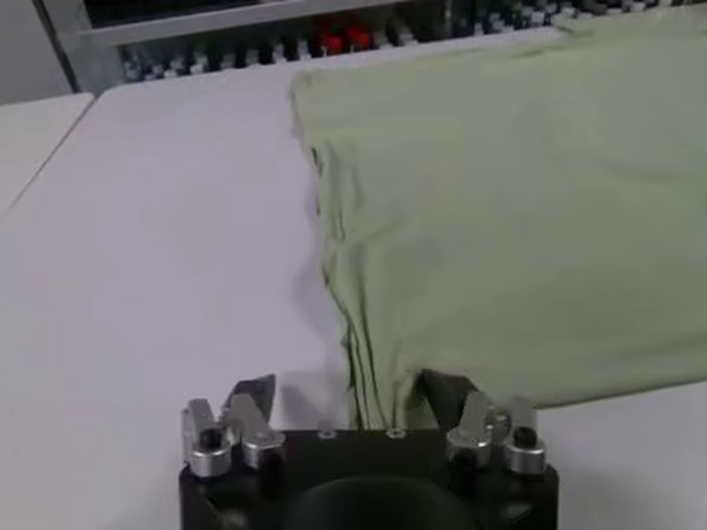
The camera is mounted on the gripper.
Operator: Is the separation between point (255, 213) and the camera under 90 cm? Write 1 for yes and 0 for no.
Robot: 1
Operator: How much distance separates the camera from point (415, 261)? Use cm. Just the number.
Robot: 30.6
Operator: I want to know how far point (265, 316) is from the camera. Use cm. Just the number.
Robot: 28.7
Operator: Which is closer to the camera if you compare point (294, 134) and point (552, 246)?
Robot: point (552, 246)
